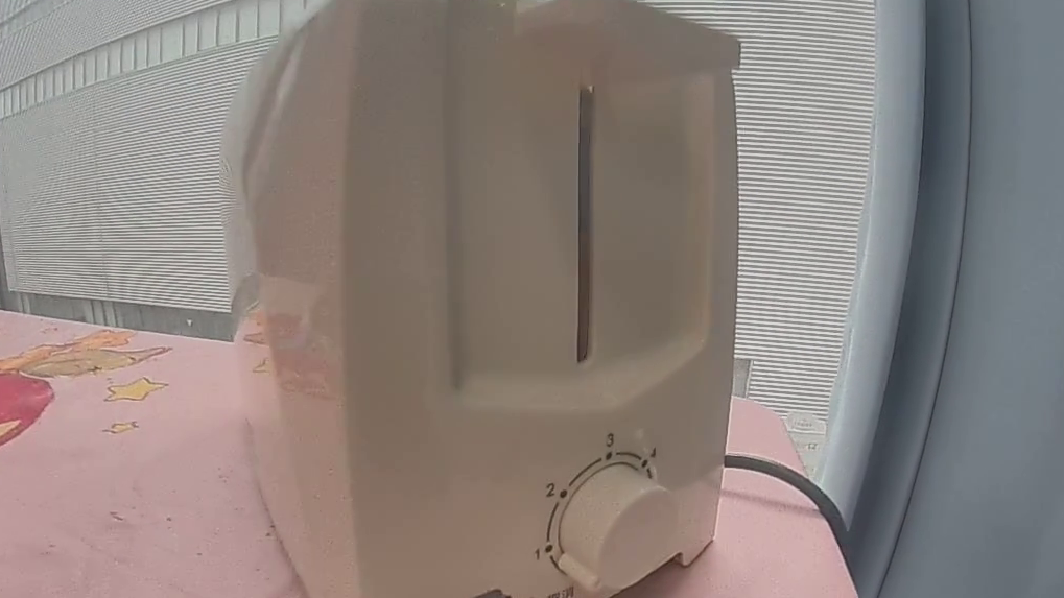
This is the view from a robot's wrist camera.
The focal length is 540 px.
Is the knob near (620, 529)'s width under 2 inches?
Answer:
Yes.
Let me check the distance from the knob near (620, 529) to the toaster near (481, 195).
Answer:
About 3.3 inches.
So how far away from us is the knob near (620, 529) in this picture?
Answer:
About 4.9 inches.
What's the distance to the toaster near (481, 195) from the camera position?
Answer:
About 3.9 inches.
